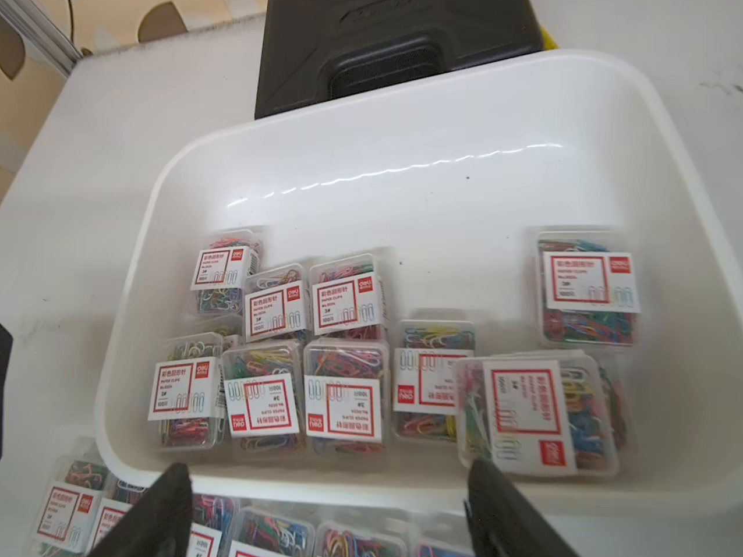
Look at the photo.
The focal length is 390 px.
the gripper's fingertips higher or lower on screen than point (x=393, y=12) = lower
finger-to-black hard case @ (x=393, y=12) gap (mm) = 360
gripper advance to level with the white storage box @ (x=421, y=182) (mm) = 257
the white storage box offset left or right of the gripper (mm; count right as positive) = +77
